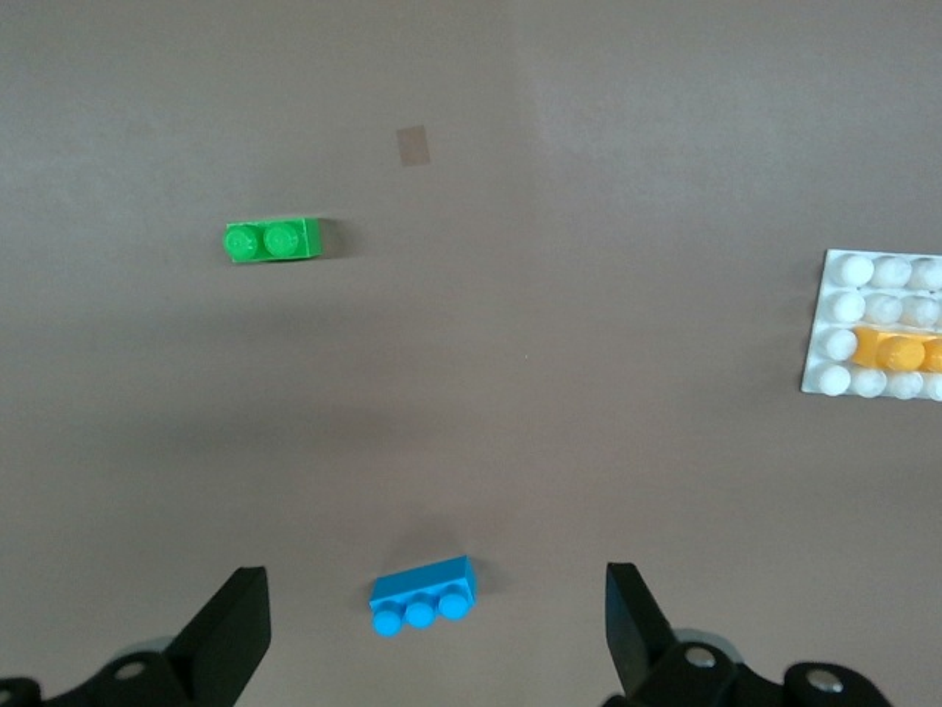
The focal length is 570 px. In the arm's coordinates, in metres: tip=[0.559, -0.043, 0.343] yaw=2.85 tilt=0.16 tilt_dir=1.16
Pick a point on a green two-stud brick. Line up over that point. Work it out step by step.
Green two-stud brick: at (292, 239)
Spot straight below the gripper: (471, 331)
Offset right in the image ≈ -0.133 m
Offset up in the image ≈ 0.085 m
Image right, in the arm's axes = (cos(yaw), sin(yaw)) = (cos(2.85), sin(2.85)) = (-0.958, 0.287)
Image up, in the arm's axes = (-sin(yaw), cos(yaw)) = (-0.287, -0.958)
Move = offset right * image right + offset up * image up = -0.133 * (-0.958, 0.287) + 0.085 * (-0.287, -0.958) = (0.103, -0.120) m
Target = tip + move = (0.559, -0.043) + (0.103, -0.120) = (0.662, -0.163) m
Distance to move = sqrt(0.103^2 + (-0.120)^2) = 0.158 m
Lined up already (within 0.02 m)? 0.158 >= 0.02, so no
